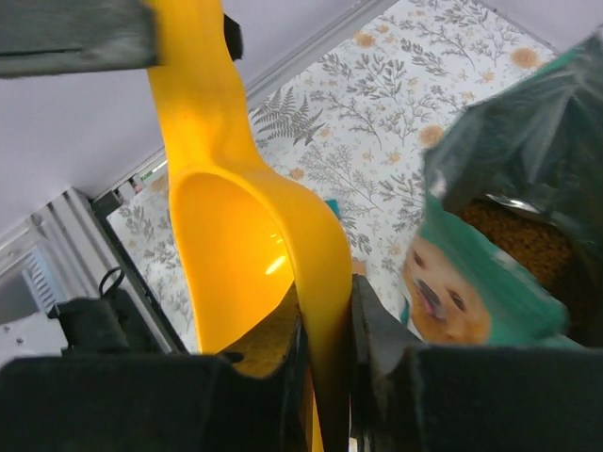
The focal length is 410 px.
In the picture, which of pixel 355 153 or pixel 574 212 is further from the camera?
pixel 355 153

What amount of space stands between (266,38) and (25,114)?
37.9 centimetres

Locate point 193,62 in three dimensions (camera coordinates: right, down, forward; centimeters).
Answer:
(-3.1, -4.8, 12.2)

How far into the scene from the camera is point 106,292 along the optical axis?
596 mm

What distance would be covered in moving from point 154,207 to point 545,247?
543 mm

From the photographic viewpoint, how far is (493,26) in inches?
25.51

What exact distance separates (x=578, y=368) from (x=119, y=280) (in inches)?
25.38

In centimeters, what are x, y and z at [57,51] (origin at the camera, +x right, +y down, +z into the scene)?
(-5.0, -3.6, 8.8)

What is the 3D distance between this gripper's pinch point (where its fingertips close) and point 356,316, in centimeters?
5.0

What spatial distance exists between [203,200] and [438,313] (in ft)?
0.673

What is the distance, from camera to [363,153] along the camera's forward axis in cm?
61.1

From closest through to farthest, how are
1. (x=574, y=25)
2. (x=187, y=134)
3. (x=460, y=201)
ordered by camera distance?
(x=187, y=134)
(x=460, y=201)
(x=574, y=25)

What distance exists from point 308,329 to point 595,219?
269 mm

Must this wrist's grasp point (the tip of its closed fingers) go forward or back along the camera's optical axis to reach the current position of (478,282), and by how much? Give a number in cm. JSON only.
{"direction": "forward", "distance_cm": 3.8}

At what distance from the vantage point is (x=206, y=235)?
0.470 feet

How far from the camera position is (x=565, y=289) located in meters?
0.333

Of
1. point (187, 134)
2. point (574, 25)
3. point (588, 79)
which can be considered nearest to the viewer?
point (187, 134)

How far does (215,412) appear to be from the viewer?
1.49 inches

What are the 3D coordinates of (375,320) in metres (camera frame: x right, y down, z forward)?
(0.017, 0.022, 0.095)

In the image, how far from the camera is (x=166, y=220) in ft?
2.093

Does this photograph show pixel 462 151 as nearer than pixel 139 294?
Yes

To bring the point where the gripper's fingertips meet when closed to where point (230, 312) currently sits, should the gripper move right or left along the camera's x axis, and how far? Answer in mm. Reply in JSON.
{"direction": "left", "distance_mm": 36}

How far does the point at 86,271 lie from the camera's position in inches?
24.91

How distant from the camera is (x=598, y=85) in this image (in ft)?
0.600

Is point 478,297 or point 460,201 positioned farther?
point 460,201

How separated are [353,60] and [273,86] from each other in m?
0.142

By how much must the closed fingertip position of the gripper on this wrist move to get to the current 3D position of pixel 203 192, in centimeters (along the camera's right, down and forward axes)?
(-4.2, -3.1, -1.7)
